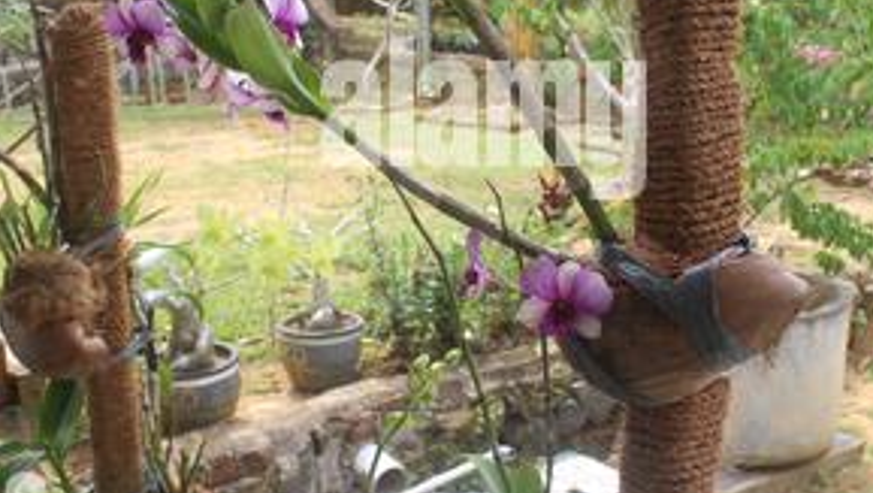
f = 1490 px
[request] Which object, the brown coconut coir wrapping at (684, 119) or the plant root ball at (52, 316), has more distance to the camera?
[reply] The plant root ball is deeper.
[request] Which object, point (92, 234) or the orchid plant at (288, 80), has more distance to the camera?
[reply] Point (92, 234) is deeper.
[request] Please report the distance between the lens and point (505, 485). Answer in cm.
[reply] About 160.5 cm.
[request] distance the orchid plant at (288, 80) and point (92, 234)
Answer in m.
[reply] ~0.550 m
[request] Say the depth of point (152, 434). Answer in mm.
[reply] That's 2056 mm.
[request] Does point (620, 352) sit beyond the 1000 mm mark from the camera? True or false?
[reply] true
